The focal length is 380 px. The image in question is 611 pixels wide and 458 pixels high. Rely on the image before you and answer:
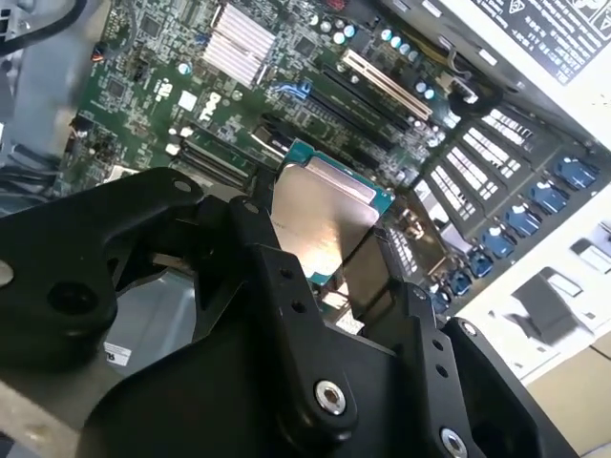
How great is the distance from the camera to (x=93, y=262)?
69 mm

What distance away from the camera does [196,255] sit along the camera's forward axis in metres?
0.111

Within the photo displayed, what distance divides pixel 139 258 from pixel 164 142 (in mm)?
265

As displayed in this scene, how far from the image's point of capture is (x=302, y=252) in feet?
0.504

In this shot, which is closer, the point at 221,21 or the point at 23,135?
the point at 221,21

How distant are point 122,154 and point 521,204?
1.064 feet

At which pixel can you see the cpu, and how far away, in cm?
(323, 225), 14.9 cm

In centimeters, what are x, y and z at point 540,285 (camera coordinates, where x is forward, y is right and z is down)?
(35.2, 22.2, 5.4)

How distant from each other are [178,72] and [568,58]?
0.264 meters

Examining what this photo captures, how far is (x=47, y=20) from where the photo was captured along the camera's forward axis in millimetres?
295

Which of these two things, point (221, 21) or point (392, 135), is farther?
point (392, 135)

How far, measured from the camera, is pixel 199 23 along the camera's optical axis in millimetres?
285

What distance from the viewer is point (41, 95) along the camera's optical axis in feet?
1.069

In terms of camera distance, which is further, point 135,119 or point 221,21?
point 135,119

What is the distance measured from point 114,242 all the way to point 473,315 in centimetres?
22.9

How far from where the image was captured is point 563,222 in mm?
208

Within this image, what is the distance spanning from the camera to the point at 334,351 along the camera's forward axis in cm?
7.2

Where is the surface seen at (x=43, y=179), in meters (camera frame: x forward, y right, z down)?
(0.366, -0.256, -0.047)
